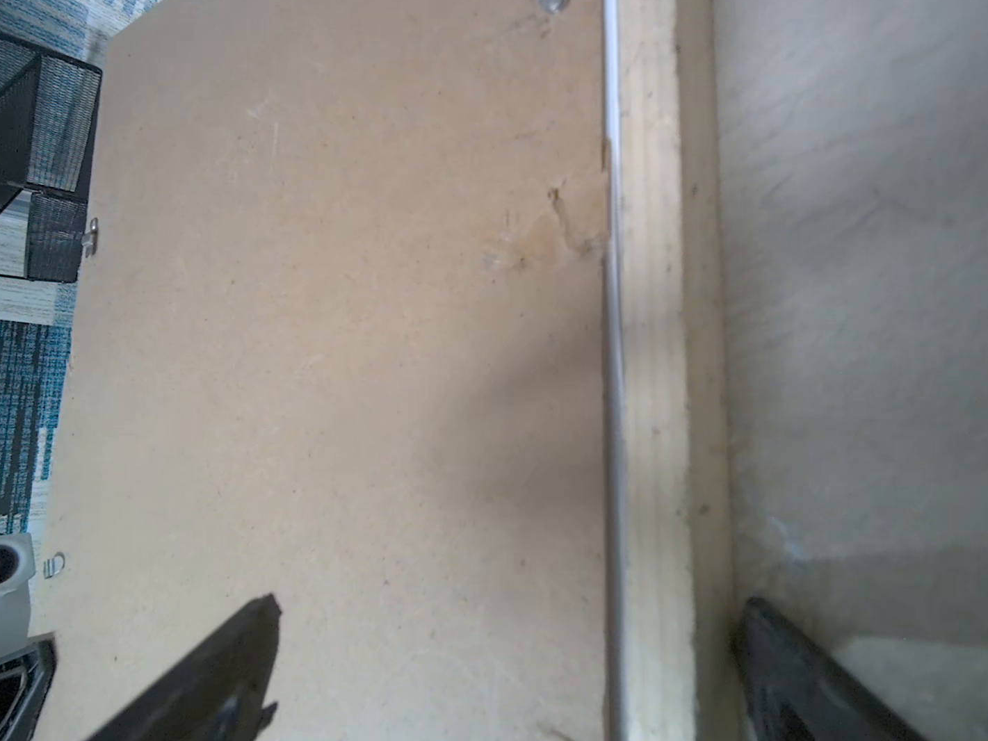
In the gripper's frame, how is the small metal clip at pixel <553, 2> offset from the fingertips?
Right 0.015 metres; up 0.112 metres; forward 0.092 metres.
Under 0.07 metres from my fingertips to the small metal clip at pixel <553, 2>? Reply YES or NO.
NO.
